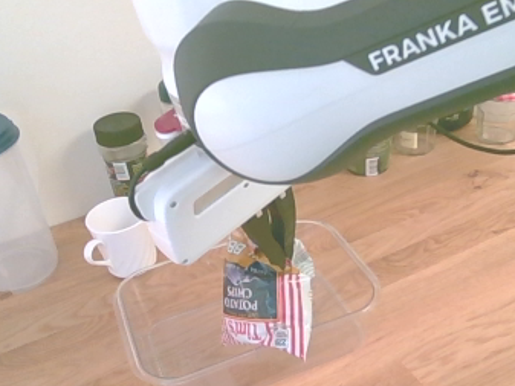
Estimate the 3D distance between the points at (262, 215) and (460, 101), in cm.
28.6
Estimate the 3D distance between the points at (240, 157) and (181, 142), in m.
0.147
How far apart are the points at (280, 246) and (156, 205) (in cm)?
15.7
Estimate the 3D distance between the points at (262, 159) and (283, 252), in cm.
28.2
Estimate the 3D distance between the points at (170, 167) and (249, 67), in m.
0.186
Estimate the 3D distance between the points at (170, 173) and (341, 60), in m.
0.216
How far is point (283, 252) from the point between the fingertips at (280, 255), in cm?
2.0
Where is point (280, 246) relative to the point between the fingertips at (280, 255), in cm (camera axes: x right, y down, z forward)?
0.1, -1.0, -2.8
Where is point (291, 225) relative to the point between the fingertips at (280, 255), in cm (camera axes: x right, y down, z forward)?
1.1, -3.0, -3.3
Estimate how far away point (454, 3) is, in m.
0.221
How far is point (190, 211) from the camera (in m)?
0.444
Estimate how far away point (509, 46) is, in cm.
22.9
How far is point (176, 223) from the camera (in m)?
0.440
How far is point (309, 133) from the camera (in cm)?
27.2
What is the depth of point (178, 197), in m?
0.428
